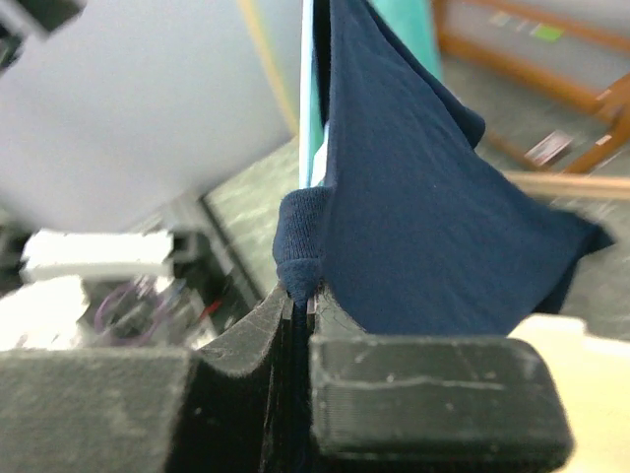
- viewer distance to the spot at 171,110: 75.6 cm
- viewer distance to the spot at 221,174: 91.4 cm
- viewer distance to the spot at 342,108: 17.6 cm
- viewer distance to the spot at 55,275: 54.7 cm
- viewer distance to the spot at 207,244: 63.6 cm
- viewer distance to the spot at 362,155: 18.5 cm
